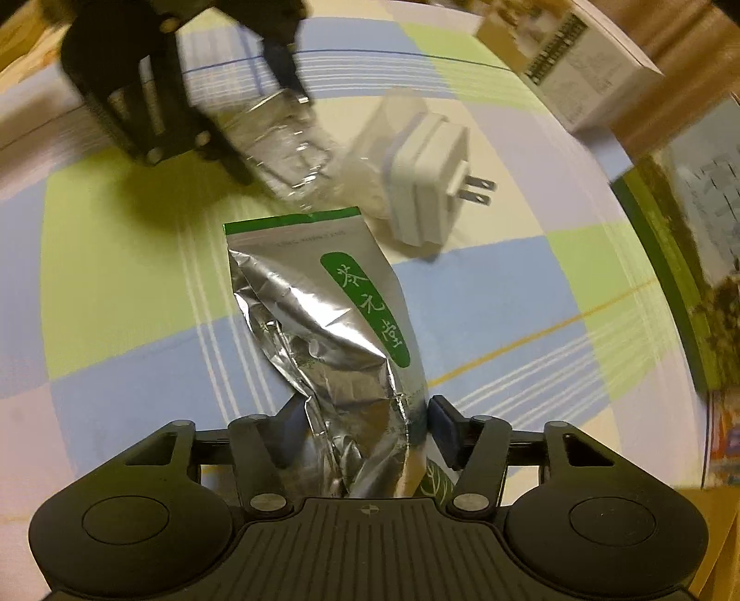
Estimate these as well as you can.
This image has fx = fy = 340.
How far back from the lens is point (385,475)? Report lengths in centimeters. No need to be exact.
Roughly 11 centimeters from the viewpoint.
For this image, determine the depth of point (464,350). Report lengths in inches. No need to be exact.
About 7 inches from the camera.
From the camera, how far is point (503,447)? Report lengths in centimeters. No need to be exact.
Estimated at 8 centimeters.
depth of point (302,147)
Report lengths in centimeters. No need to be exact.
Approximately 16 centimeters.
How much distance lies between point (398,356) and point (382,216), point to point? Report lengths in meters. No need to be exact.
0.10 meters
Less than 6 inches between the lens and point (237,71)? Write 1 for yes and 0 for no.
0
